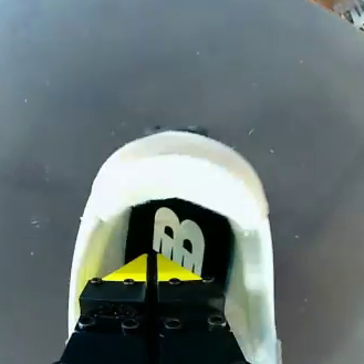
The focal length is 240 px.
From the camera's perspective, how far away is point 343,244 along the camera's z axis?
0.176m

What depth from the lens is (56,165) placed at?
0.556 feet

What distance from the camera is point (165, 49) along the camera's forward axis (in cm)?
18.9

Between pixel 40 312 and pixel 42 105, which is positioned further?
pixel 42 105

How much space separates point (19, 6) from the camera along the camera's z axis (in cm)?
19.1

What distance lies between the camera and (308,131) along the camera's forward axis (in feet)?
0.615

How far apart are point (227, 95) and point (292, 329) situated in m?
0.215

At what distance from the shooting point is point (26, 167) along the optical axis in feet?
0.548

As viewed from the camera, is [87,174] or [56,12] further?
[56,12]

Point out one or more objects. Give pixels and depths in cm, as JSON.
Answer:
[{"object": "black insole", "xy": [178, 231], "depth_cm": 12.3}]

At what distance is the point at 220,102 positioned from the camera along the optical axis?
0.607ft

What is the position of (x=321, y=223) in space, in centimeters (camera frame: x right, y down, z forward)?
(12.3, 3.8, 17.7)

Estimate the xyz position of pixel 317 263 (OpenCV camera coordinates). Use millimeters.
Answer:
(120, 73, 172)

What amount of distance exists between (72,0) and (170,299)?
1.019 feet

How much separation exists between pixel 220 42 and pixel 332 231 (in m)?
0.203

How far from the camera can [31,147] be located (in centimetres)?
17.0

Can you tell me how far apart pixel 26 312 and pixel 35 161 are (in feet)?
0.452

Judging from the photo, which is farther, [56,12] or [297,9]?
[297,9]
